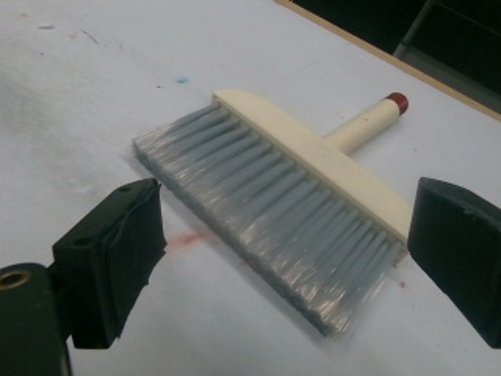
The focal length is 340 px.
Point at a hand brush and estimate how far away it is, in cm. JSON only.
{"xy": [281, 204], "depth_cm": 18.7}
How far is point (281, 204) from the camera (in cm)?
18.7
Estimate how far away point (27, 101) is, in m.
0.206
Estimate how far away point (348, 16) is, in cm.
172.5
